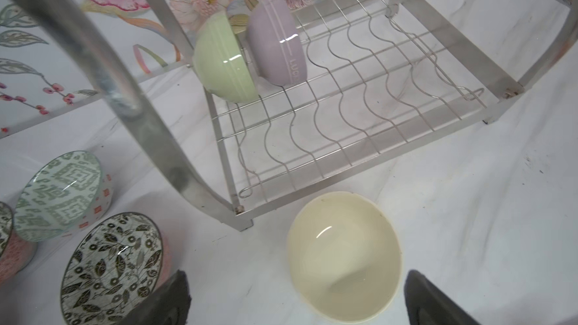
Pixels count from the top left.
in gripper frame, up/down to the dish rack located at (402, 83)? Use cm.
Up: 2.8cm
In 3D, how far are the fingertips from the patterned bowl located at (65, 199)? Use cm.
Roughly 42.6cm
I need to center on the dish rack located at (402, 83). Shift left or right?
Right
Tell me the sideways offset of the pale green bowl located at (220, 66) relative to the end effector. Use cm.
Left: 9.1cm
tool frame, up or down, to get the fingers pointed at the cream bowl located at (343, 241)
Down
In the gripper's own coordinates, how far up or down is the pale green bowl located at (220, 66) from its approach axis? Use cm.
Up: 6.0cm
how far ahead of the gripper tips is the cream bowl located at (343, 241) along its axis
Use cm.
Roughly 14.5cm
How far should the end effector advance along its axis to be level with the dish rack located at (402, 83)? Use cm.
Roughly 31.8cm
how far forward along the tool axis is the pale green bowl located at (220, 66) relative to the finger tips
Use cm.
Roughly 23.0cm
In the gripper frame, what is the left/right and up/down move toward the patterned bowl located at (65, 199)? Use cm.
Left: 34.8cm / down: 11.4cm
